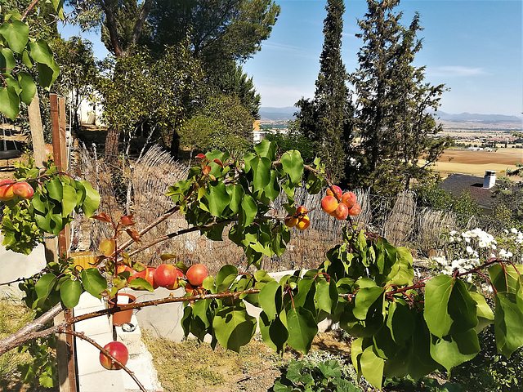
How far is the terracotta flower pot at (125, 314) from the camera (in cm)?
274.2
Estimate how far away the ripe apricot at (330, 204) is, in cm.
112.3
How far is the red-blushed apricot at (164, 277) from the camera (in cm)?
84.1
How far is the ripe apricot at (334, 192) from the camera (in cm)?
114.9
